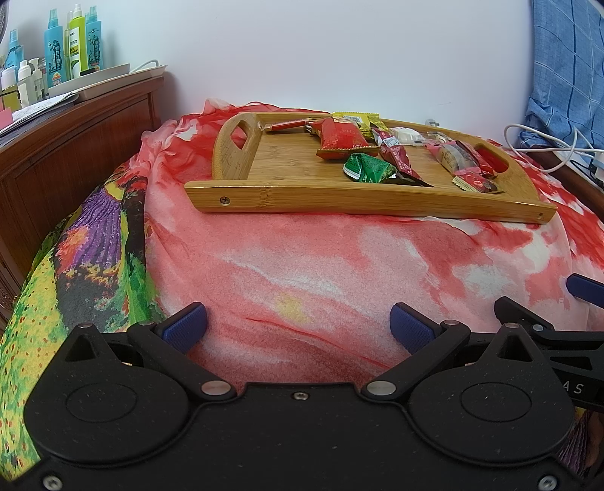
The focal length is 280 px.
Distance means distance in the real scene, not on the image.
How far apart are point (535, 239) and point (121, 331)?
0.36m

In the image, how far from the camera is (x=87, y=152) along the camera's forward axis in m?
0.30

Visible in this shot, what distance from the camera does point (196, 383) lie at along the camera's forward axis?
6.1cm

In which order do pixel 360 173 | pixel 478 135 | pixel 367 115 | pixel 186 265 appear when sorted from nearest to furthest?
pixel 186 265
pixel 360 173
pixel 367 115
pixel 478 135

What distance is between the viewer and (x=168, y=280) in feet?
0.56

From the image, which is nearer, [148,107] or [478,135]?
[148,107]

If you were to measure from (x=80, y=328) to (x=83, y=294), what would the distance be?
11.5cm

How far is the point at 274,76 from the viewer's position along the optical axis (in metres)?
0.56

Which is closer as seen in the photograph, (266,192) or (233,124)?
(266,192)

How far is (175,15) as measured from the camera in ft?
1.45

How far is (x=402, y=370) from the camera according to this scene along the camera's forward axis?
6.7cm

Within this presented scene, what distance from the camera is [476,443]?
0.119 feet

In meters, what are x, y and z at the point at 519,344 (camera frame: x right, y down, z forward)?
(0.076, 0.037, 0.070)

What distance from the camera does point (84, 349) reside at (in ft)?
0.23

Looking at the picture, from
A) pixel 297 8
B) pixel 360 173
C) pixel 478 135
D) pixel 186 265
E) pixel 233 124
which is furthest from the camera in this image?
pixel 478 135

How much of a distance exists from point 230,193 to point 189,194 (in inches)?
1.32

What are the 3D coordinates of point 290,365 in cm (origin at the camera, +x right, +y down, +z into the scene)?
(-0.5, 6.3, 13.0)

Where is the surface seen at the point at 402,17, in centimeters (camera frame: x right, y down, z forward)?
(23.1, -49.7, 46.0)

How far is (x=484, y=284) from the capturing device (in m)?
0.17

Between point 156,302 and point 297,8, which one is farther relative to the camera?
point 297,8

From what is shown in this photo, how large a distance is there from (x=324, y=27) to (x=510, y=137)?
1.914 feet

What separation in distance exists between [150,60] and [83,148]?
36.5cm

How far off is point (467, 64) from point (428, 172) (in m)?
0.51
